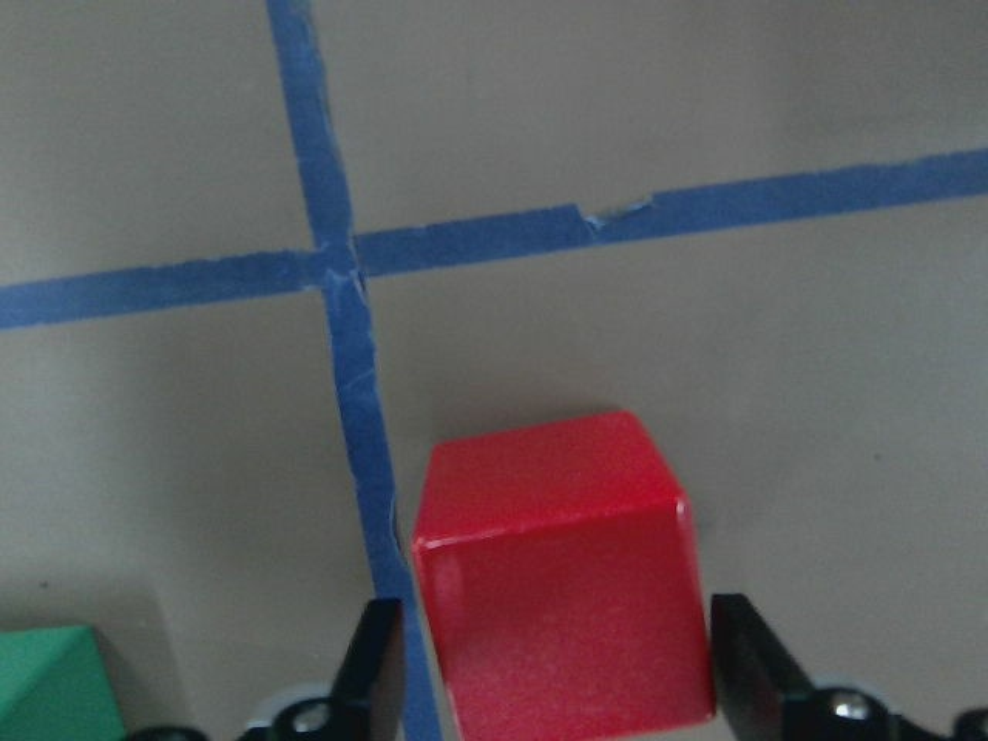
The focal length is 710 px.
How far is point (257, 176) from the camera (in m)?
0.156
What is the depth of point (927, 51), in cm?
15.0
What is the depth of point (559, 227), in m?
0.159
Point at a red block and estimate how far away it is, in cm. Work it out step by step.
Pixel: (553, 547)
Opposite edges: (425, 606), (694, 561)
Size in the image = sqrt((694 - 425)^2 + (606 - 561)^2) = 273 px
Real size: about 4.9 cm
Distance = focal length * real size / size in the image = 710 * 4.9 / 273 = 12.7 cm
